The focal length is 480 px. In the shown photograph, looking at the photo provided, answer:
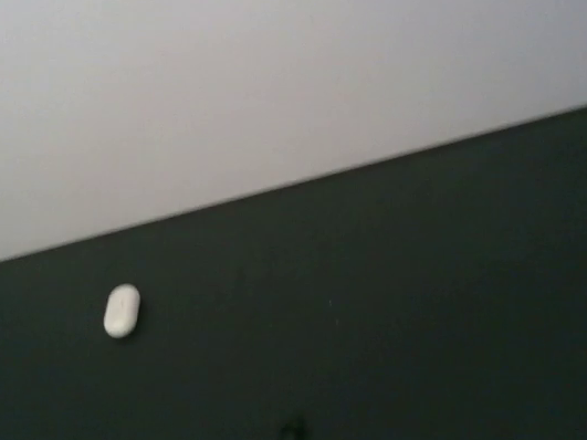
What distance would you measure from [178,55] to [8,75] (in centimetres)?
21.6

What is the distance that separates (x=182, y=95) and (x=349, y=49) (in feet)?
0.654

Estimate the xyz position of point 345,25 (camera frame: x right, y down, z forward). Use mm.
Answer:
(53, -205, 520)

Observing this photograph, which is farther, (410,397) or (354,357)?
(354,357)

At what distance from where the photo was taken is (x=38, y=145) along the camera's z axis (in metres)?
0.610

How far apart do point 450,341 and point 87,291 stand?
0.450 metres

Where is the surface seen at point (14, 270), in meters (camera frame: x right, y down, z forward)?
(-0.446, 0.081, 0.713)

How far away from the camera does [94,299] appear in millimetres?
598

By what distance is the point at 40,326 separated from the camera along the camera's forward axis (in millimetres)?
590

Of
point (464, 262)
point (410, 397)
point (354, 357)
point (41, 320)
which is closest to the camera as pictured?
point (410, 397)

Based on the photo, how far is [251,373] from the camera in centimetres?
44.7

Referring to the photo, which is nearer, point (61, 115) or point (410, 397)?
point (410, 397)

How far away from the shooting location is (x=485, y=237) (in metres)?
0.485

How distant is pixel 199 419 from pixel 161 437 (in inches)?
1.53

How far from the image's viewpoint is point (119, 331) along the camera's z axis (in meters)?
0.521

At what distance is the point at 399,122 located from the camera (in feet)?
1.973

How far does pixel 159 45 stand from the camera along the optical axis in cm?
52.6

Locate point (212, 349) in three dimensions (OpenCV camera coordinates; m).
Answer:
(-0.083, 0.133, 0.481)

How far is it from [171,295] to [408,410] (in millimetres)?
297

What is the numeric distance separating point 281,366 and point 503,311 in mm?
196

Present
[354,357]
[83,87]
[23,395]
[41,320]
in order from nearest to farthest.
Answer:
1. [354,357]
2. [23,395]
3. [83,87]
4. [41,320]

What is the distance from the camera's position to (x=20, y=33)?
1.668 feet
